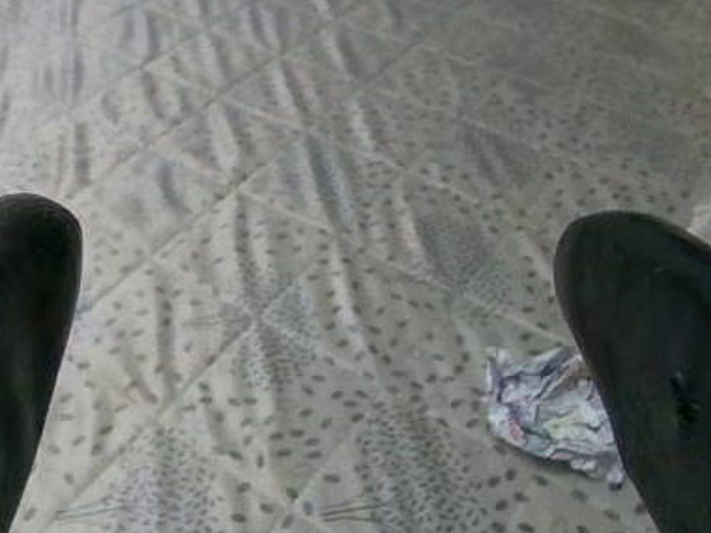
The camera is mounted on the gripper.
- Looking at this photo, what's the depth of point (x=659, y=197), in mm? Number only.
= 623
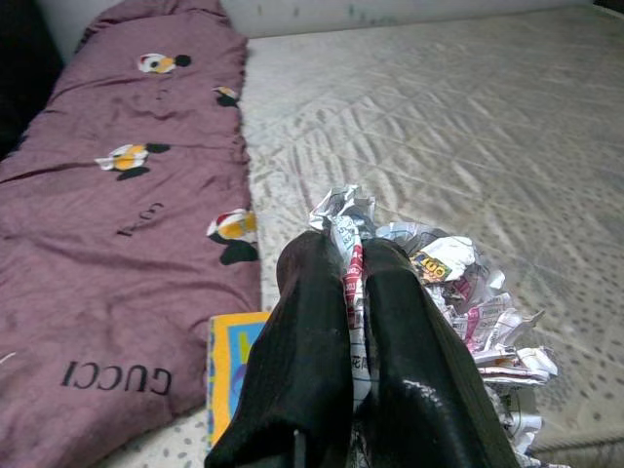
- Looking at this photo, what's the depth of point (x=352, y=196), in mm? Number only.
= 103
